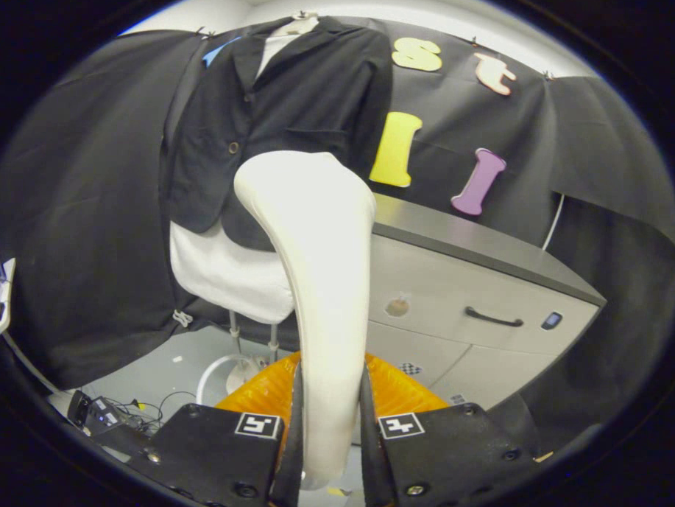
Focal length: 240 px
Prompt: Say which is nearer to the lens: the dark jacket at x=277, y=116 or the pale cabinet at x=476, y=284.
[A] the dark jacket [B] the pale cabinet
Response: B

Prompt: how far away is the surface at x=471, y=261 from the camera in this shot
[A] 25.3 inches [B] 11.3 inches [C] 7.5 inches [D] 16.9 inches
Response: B

Prompt: I'd like the distance from the camera to the surface at x=423, y=316.
[A] 9.0 inches [B] 12.9 inches
Response: B

Prompt: Give me the depth of the surface at x=445, y=206.
[A] 49.7 inches [B] 21.1 inches [C] 32.4 inches [D] 76.3 inches
Response: C

Prompt: Give the depth of the surface at x=405, y=185 relative to the camera.
[A] 4.5 inches [B] 31.9 inches [C] 16.6 inches [D] 8.6 inches
Response: B

Prompt: Where along the depth axis is the black handle at x=492, y=317, counting from the camera?
[A] 6.2 inches [B] 45.8 inches [C] 23.5 inches [D] 12.1 inches
Response: D

